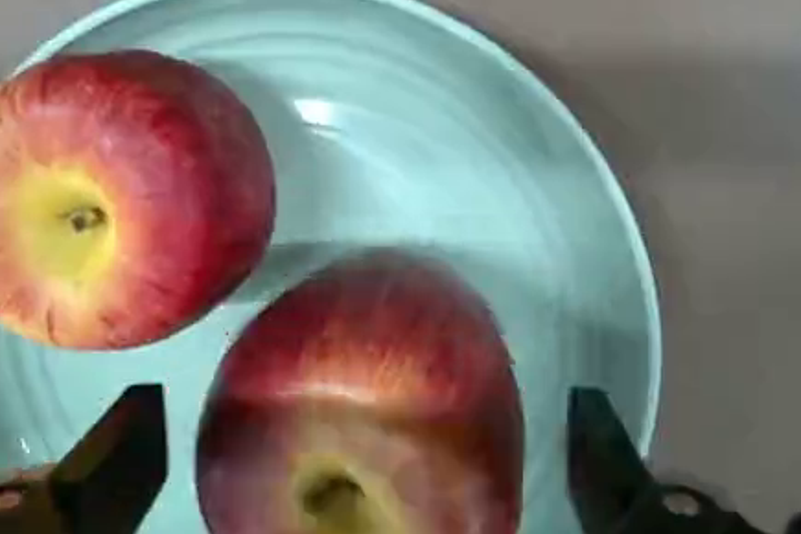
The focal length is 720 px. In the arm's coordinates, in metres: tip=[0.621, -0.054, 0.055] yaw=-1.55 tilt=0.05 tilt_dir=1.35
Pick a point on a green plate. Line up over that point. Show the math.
Green plate: pixel (553, 196)
Where the gripper would land: (370, 400)
Error right in the image ≈ 0.044 m
Error up in the image ≈ 0.039 m
Image right, in the arm's axes = (cos(yaw), sin(yaw)) = (cos(-1.55), sin(-1.55)) = (0.021, -1.000)
Image up, in the arm's axes = (-sin(yaw), cos(yaw)) = (1.000, 0.021)
Move = error right · image right + error up · image up = 0.044 · (0.021, -1.000) + 0.039 · (1.000, 0.021) = (0.040, -0.043) m
Target = tip + move = (0.621, -0.054) + (0.040, -0.043) = (0.661, -0.097) m
Length of the move = √(0.040² + (-0.043)²) = 0.059 m
Lined up to begin with (within 0.02 m)? 0.059 ≥ 0.02, so no
